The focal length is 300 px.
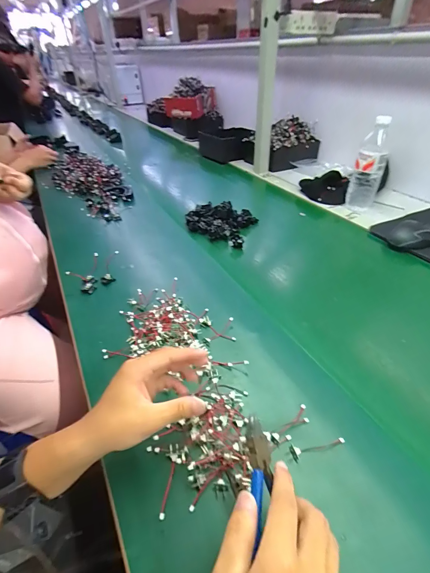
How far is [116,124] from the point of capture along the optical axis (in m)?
2.04

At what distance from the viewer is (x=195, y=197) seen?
1.27 meters

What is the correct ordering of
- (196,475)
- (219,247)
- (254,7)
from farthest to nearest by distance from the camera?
(254,7) → (219,247) → (196,475)

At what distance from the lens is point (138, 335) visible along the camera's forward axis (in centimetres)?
46.8

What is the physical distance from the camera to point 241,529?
214 mm

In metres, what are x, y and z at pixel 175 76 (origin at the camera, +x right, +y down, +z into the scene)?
(-0.301, -1.600, 2.264)

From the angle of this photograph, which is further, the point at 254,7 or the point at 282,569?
the point at 254,7

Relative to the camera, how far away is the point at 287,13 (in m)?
0.91

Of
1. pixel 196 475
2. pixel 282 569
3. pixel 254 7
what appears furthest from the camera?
pixel 254 7

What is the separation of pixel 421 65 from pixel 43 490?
4.528 ft

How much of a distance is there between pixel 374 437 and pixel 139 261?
527mm

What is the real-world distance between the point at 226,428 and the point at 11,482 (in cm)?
21.5

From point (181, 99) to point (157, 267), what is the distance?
129.2 cm

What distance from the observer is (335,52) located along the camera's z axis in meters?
1.03

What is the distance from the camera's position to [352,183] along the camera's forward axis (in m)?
0.83

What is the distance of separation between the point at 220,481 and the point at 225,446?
0.03 metres

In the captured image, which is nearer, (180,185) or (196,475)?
(196,475)

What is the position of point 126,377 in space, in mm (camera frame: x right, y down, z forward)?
(-87, 90, 292)

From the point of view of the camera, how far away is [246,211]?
30.10 inches

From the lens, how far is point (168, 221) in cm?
79.6

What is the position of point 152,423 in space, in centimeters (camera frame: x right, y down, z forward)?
(-5.8, 12.8, 28.0)

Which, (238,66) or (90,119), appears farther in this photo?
(90,119)

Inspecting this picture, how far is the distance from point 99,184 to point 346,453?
0.95 metres
